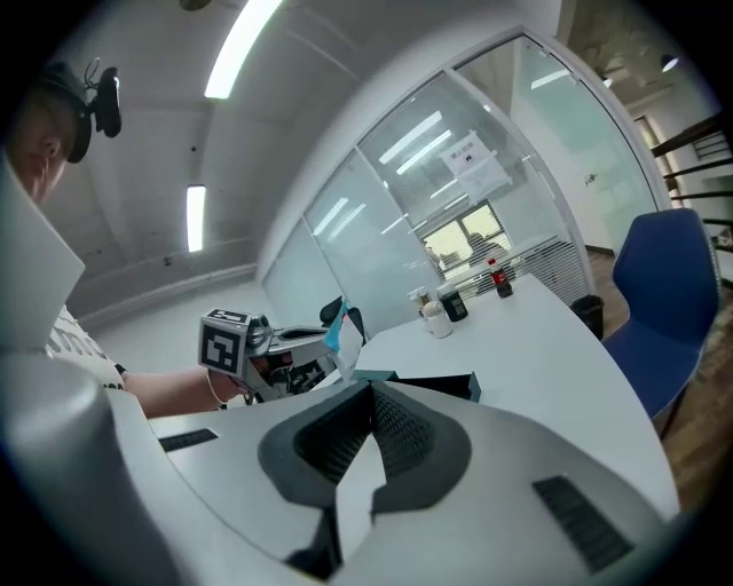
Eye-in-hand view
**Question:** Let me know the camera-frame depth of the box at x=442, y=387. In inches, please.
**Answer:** Maybe 12.8 in.

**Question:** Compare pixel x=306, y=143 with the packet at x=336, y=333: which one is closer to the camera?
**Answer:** The packet at x=336, y=333 is closest.

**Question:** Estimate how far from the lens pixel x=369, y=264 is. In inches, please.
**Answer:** About 68.0 in from the camera.

